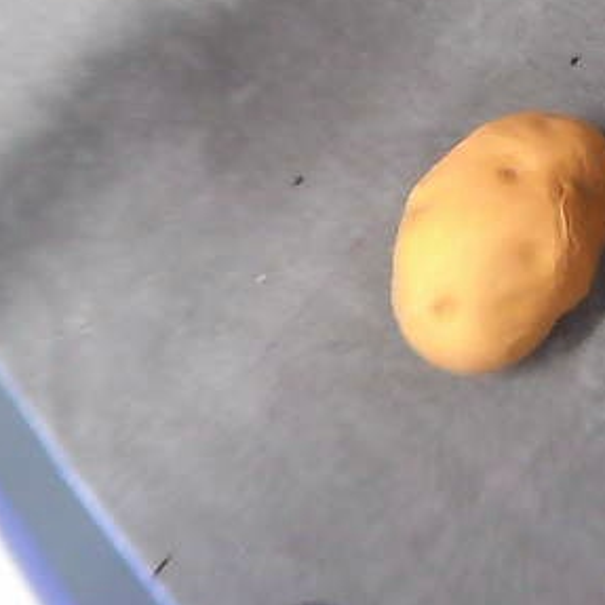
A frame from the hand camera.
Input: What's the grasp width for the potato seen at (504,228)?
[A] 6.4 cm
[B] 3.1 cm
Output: A
